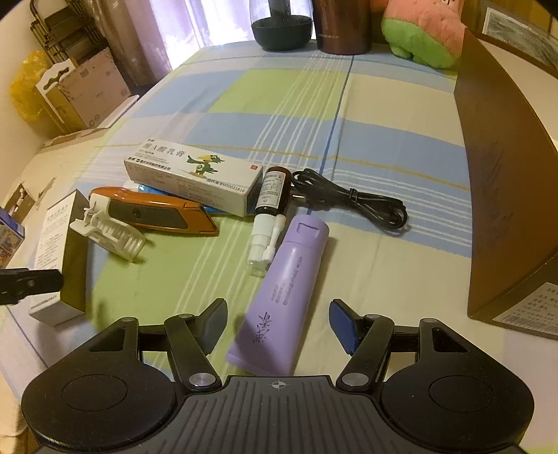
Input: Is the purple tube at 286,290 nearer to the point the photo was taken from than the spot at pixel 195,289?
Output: yes
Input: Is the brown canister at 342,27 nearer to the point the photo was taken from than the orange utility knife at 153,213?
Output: no
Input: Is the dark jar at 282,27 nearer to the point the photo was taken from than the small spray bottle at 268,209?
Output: no
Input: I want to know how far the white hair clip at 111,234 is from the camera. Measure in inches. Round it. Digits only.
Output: 8
